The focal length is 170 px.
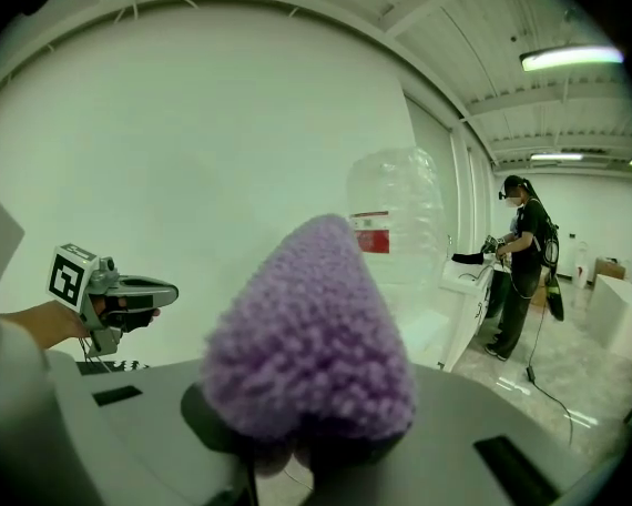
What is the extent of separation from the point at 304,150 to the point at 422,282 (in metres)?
0.707

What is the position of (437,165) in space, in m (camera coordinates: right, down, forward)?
(1.403, -1.000, 1.591)

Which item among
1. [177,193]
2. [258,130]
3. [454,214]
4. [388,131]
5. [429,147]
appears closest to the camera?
[177,193]

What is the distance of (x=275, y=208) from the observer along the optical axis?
2.206 feet

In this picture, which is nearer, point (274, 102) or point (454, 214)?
point (274, 102)

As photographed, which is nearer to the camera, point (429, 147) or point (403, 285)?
point (403, 285)

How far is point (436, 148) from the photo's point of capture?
62.44 inches

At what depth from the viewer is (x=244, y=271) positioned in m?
0.641

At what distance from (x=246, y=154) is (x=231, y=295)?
0.582m

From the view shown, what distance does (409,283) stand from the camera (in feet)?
1.205

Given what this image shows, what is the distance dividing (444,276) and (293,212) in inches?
38.35

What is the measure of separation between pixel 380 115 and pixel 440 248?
3.430 ft

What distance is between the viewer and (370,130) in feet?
2.866

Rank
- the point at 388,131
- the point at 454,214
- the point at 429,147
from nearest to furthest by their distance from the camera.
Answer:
the point at 388,131 → the point at 429,147 → the point at 454,214

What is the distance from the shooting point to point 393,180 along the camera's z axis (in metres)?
0.352

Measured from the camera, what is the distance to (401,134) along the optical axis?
101.1 centimetres

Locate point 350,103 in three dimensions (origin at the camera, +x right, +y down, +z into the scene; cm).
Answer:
(21.8, -87.7, 79.5)

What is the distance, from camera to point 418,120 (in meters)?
1.394

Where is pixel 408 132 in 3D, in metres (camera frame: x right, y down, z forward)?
(0.720, -0.921, 1.050)

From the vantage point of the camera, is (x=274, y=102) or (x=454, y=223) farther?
(x=454, y=223)

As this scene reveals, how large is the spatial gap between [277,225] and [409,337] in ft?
1.987

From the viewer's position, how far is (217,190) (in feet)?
1.835

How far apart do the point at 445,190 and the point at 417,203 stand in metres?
2.006
